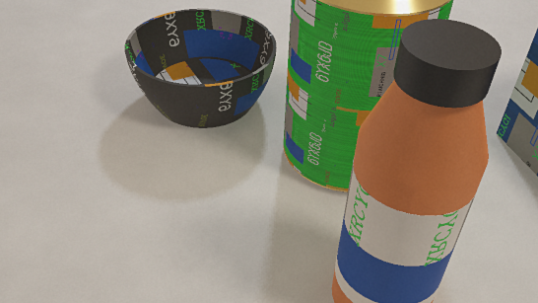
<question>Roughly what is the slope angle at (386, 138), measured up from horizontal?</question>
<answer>69 degrees</answer>
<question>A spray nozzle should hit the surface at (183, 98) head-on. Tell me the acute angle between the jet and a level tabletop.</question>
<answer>11 degrees</answer>
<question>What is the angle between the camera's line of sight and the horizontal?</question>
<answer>40 degrees</answer>
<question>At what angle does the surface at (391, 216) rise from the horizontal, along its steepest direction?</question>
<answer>90 degrees</answer>
